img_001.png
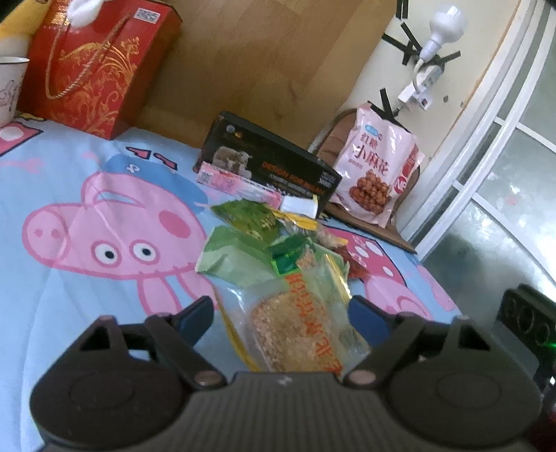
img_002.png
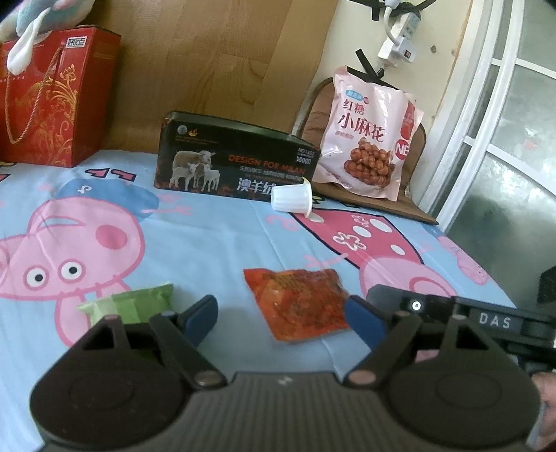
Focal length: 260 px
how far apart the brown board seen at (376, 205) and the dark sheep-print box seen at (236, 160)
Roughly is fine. I get 275 mm.
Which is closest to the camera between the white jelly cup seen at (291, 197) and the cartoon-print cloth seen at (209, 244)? Looks like the cartoon-print cloth.
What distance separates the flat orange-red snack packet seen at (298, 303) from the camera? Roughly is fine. 172 mm.
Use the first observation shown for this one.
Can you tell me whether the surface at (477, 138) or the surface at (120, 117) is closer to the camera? Should be the surface at (120, 117).
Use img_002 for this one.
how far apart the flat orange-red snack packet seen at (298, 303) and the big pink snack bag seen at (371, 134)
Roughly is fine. Best guess: 394 mm.
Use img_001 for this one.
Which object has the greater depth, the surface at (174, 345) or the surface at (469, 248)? It would be the surface at (469, 248).
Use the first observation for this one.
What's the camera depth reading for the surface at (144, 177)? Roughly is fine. 255 mm from the camera.
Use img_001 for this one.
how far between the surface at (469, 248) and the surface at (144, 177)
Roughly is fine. Roughly 752 mm in a straight line.
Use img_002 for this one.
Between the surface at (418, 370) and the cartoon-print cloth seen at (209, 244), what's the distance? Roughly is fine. ~193 mm
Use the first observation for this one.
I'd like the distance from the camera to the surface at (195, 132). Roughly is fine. The depth is 442 mm.
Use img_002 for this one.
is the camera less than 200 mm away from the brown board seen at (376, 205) Nope
